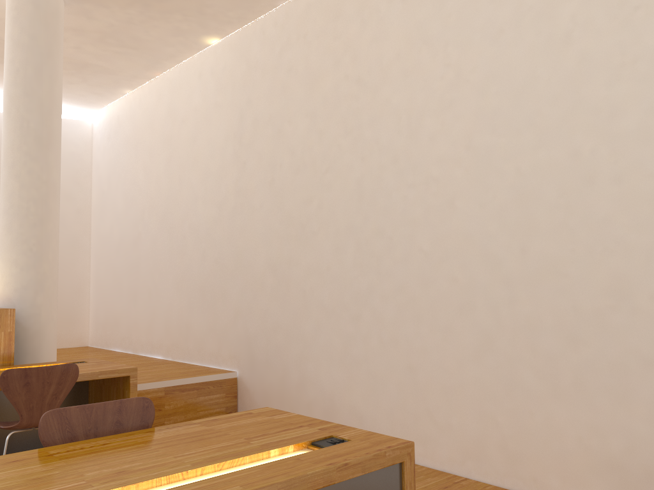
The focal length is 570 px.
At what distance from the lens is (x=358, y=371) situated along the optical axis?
388 cm

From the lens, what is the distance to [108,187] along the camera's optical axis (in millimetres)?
7422

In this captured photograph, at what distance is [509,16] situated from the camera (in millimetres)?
3126

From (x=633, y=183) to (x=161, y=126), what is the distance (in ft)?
16.5

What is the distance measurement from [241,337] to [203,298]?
74cm

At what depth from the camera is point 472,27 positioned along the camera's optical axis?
3.30 metres

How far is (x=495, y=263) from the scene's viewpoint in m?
3.13

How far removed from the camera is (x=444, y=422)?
3.34 metres

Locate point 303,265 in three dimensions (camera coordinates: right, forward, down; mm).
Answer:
(-185, 4372, 155)

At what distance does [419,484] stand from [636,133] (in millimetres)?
2108

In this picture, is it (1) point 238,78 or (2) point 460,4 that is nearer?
(2) point 460,4

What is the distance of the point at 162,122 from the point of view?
6.30 meters

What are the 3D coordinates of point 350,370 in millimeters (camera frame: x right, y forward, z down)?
(166, 3932, 871)

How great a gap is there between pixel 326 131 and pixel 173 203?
246 cm

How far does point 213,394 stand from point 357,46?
3.03m

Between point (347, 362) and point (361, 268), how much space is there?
67 centimetres

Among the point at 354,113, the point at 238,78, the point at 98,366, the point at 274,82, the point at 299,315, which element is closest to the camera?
the point at 98,366

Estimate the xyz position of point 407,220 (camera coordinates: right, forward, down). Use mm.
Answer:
(511, 3613, -157)

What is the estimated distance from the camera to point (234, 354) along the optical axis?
16.5ft

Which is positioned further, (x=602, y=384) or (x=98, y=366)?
(x=98, y=366)

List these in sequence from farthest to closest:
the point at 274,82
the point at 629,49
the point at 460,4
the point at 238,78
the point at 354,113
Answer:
the point at 238,78 > the point at 274,82 > the point at 354,113 > the point at 460,4 > the point at 629,49

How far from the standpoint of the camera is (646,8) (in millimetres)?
2602

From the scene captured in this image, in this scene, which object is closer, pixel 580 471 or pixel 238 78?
pixel 580 471
